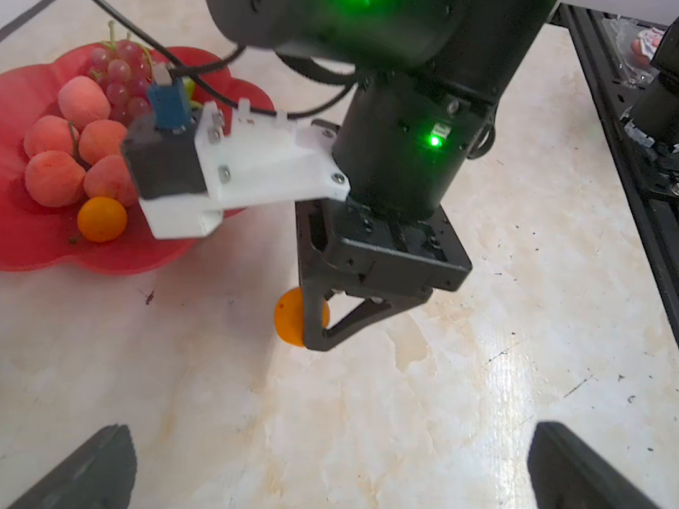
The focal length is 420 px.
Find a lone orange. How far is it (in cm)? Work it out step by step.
Pixel: (100, 219)
Endpoints: (102, 196), (102, 242)
Apparent size = 242 - 196 = 46 px
Physical size ~ 3.2 cm
Depth = focal length * physical size / apparent size = 420 * 3.2 / 46 = 29.2 cm
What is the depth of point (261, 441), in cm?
26.0
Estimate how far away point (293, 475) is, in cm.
25.1
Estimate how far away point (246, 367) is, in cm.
28.6
